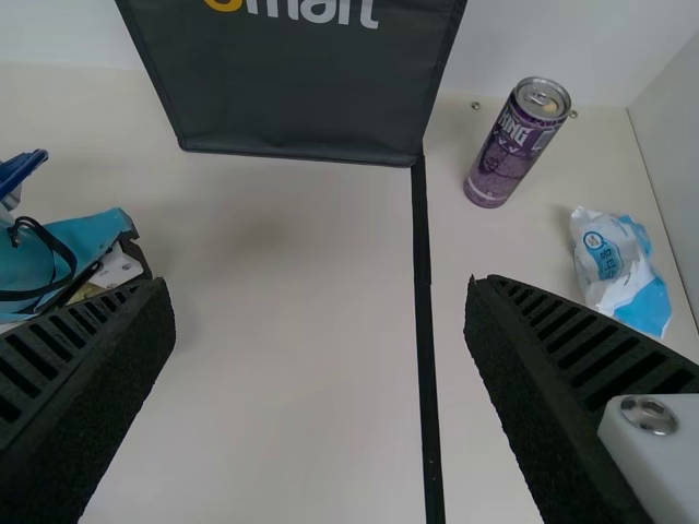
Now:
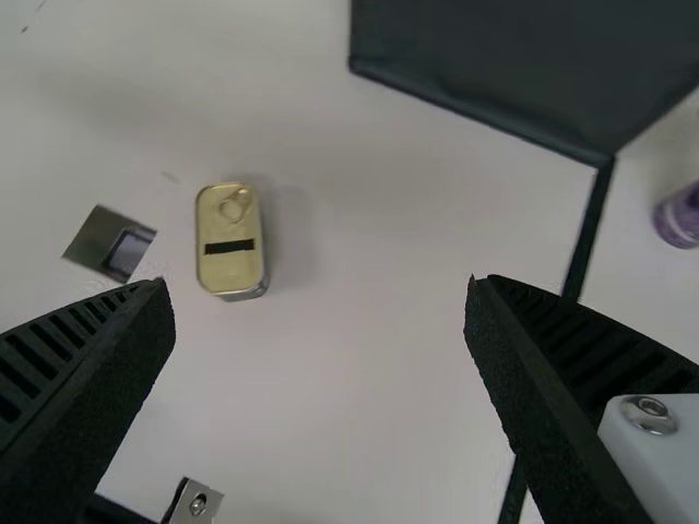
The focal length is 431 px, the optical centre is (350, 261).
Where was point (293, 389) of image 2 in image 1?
[208, 435]
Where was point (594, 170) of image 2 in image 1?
[408, 169]
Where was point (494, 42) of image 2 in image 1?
[284, 95]
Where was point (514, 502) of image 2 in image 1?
[432, 457]
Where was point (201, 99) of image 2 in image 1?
[53, 211]
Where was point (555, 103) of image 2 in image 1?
[353, 127]
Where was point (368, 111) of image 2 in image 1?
[210, 178]
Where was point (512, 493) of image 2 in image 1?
[428, 451]
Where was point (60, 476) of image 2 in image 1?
on the gripper
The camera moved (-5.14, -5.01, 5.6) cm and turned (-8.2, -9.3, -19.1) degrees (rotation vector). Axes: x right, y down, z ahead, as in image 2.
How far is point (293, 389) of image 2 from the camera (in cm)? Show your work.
In image 1: (208, 435)
Lens distortion: small
Corrected for the turn = (208, 435) rotated by (8.2, 9.3, 19.1) degrees = (250, 322)
Shift in y = 322 - 389 = -67 px
Pixels from centre = 322 - 261 = 61 px
Depth = (focal length · move down - pixels from centre · move ahead) / shift = (431 · (-5.01) - 61 · 5.6) / (-67) = (-2159.31 - 341.6) / (-67) = -2500.91 / (-67) = 37.3 cm
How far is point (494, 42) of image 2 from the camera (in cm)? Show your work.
In image 1: (284, 95)
Lens distortion: small
Corrected for the turn = (284, 95) rotated by (8.2, 9.3, 19.1) degrees = (424, 19)
Shift in x = 424 - 494 = -70 px
Pixels from centre = 424 - 350 = 74 px
Depth = (focal length · move right - pixels from centre · move ahead) / shift = (431 · (-5.14) - 74 · 5.6) / (-70) = (-2215.34 - 414.4) / (-70) = -2629.74 / (-70) = 37.6 cm
